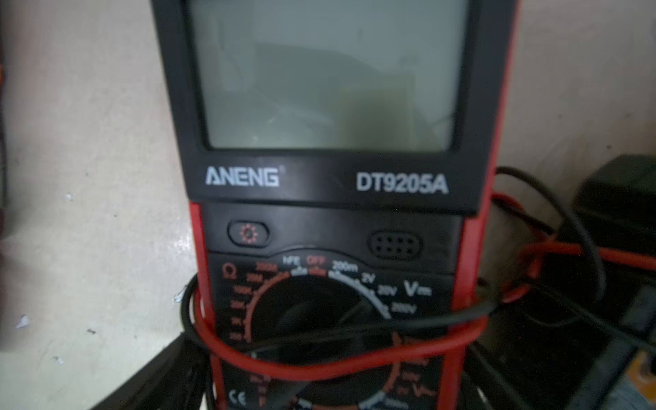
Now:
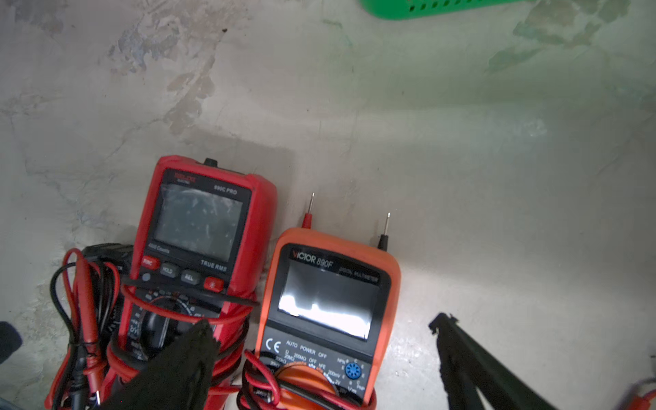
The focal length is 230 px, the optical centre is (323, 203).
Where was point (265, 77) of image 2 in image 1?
out of view
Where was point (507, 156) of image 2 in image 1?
out of view
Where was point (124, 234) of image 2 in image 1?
out of view
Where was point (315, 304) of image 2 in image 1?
out of view
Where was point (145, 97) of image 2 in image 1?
out of view
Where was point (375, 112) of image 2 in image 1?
out of view
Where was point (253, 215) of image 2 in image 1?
out of view
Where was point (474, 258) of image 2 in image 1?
out of view
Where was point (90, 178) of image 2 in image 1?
out of view
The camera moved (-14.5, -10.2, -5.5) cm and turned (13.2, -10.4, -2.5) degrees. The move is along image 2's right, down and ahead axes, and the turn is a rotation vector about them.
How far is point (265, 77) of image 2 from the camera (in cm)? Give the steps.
In image 1: out of view, so can't triangulate
Depth: about 20.4 cm
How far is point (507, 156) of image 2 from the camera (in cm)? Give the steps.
In image 1: out of view, so can't triangulate
Depth: about 16.7 cm
